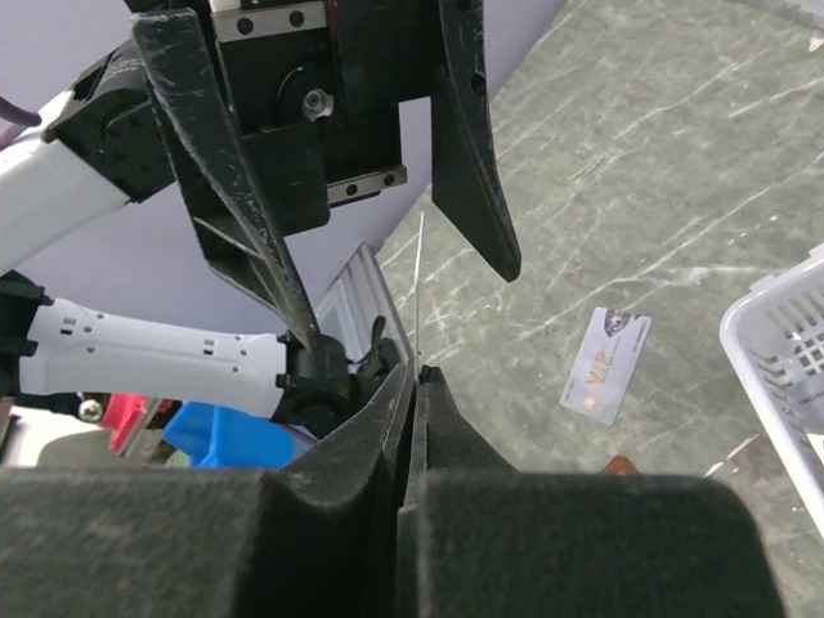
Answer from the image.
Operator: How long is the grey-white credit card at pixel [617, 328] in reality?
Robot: 0.084 m
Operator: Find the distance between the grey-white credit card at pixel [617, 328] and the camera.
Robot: 0.435 m
